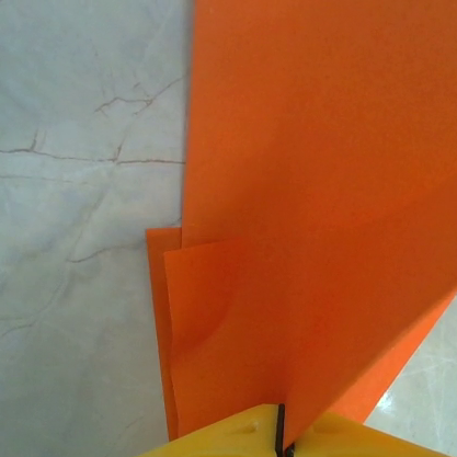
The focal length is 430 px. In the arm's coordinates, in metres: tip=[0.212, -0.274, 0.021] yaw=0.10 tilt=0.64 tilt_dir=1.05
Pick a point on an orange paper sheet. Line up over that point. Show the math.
Orange paper sheet: at (329, 263)
Going straight down, the gripper lands at: (275, 420)
Offset right in the image ≈ 0.010 m
Offset up in the image ≈ 0.035 m
Image right, in the arm's axes = (cos(yaw), sin(yaw)) = (cos(0.10), sin(0.10)) = (0.995, 0.100)
Image up, in the arm's axes = (-sin(yaw), cos(yaw)) = (-0.100, 0.995)
Move = offset right × image right + offset up × image up = 0.010 × (0.995, 0.100) + 0.035 × (-0.100, 0.995) = (0.006, 0.036) m
Goal = tip + move = (0.212, -0.274) + (0.006, 0.036) = (0.218, -0.238) m
Length of the move = √(0.006² + 0.036²) = 0.036 m
Already lined up (within 0.02 m)? 0.036 ≥ 0.02, so no
